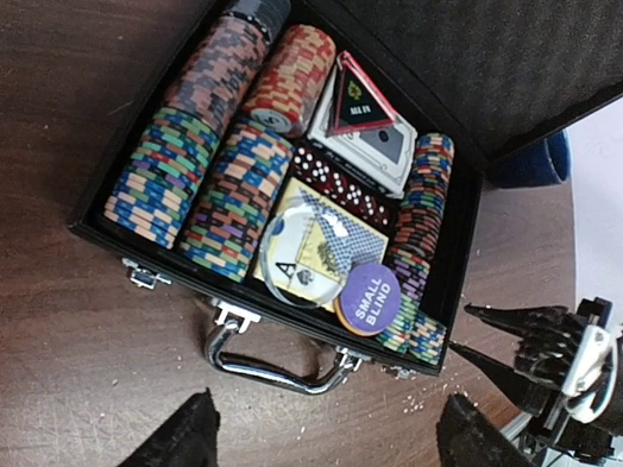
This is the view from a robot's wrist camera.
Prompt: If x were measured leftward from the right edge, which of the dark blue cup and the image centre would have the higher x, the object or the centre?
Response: the centre

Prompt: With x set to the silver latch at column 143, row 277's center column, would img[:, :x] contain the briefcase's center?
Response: no

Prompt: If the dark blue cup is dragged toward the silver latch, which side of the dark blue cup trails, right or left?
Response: right

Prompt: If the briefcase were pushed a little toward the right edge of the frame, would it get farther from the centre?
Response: yes

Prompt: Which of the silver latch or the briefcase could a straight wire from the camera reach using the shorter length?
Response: the silver latch

